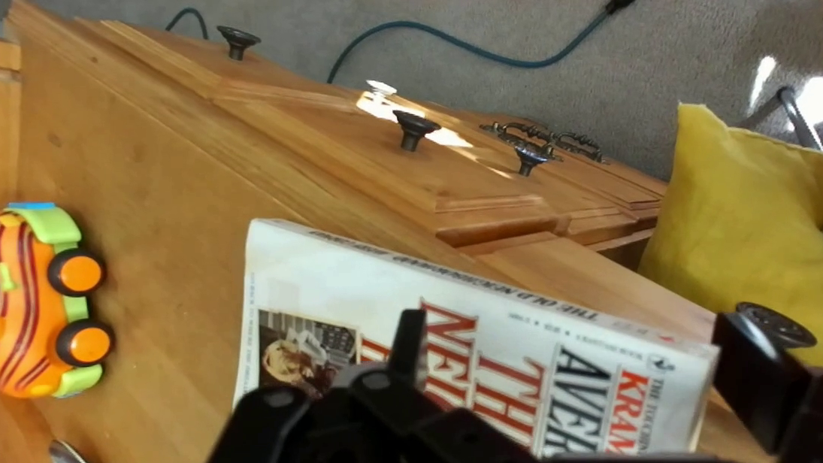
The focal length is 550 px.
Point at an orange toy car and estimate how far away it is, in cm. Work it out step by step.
Pixel: (31, 308)
Edge pixels: (46, 204), (46, 397)
Size in the image = 397 - 204 = 193 px
True size ≈ 11.8 cm
Depth = focal length * true size / size in the image = 550 * 11.8 / 193 = 33.6 cm
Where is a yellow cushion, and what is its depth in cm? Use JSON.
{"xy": [730, 210], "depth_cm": 37.4}
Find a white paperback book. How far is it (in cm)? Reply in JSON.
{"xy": [331, 278], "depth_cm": 19.9}
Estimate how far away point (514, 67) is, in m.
1.005
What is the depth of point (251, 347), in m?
0.231
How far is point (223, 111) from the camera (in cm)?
29.4
